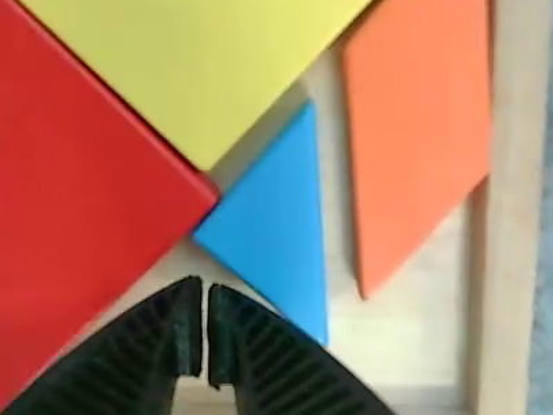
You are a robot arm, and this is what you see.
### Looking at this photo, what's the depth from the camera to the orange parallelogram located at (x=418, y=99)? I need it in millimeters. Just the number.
111

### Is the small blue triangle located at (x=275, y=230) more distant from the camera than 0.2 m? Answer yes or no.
no

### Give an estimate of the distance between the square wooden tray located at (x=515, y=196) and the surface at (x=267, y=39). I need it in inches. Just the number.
2.1

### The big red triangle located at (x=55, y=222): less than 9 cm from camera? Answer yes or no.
no

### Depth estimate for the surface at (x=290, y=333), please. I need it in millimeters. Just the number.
106

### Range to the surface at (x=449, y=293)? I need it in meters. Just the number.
0.126

